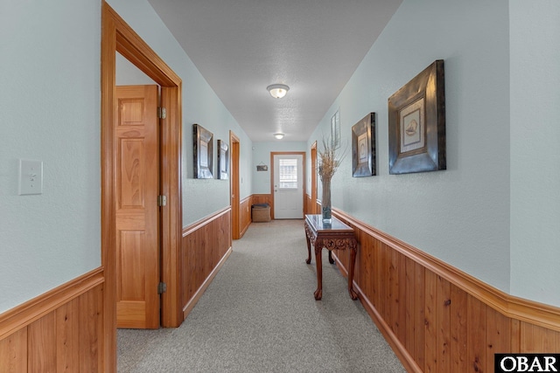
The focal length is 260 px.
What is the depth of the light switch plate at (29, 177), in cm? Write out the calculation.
Edges: (30, 160), (30, 195)
Real size ~ 12.0 cm
Size in the image = 195 - 160 = 35 px
Depth = focal length * real size / size in the image = 260 * 12.0 / 35 = 89.1 cm
